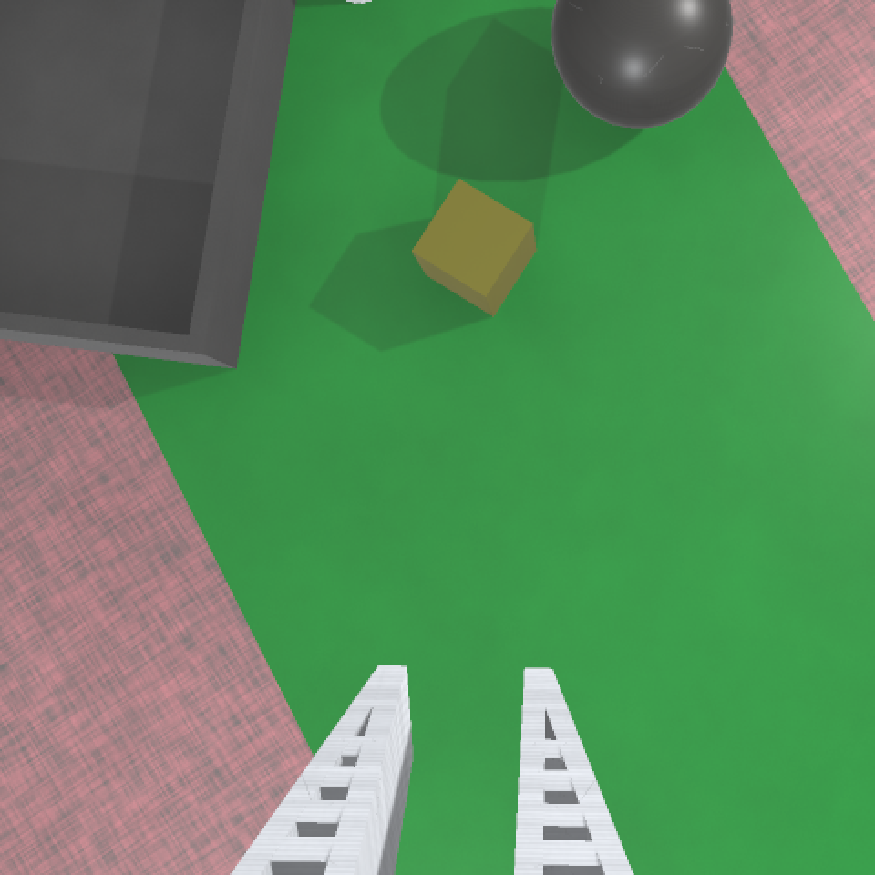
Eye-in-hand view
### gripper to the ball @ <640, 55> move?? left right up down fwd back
Right 4.1 cm / up 6.2 cm / forward 23.9 cm

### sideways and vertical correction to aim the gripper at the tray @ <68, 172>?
Left 18.7 cm / up 1.5 cm

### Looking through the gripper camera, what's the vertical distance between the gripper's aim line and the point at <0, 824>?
Down 20.3 cm

